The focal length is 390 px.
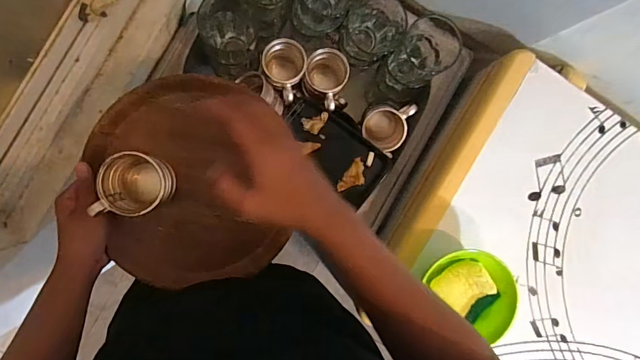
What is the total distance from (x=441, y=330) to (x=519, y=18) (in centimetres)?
53.0

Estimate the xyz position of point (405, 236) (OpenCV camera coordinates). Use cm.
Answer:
(14.0, 9.4, 65.0)

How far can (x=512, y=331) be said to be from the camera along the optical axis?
676 millimetres

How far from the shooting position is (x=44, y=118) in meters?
0.551

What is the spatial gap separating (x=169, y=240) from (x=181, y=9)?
0.380 meters

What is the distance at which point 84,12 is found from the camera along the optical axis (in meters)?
0.524

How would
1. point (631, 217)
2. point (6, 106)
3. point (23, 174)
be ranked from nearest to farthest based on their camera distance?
1. point (6, 106)
2. point (23, 174)
3. point (631, 217)

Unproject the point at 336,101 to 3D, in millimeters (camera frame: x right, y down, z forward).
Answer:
(31, -156, 782)

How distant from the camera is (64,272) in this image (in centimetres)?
45.2

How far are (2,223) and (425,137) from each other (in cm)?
72.0

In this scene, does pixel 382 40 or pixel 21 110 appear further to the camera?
pixel 382 40

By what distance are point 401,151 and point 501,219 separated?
0.661ft

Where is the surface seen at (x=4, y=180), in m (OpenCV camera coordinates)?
(-0.468, 0.001, 0.540)

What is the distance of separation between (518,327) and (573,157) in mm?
301

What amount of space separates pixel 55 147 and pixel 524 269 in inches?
30.83

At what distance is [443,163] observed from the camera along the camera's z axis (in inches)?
26.42

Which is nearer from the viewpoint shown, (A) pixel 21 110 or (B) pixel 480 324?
(A) pixel 21 110

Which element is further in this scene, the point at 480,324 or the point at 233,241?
the point at 480,324

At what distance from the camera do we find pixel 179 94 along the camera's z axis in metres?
0.515

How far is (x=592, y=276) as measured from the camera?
86.1cm

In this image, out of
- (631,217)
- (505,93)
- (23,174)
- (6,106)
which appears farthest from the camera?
(631,217)

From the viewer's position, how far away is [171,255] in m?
0.525

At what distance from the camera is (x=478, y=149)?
644mm
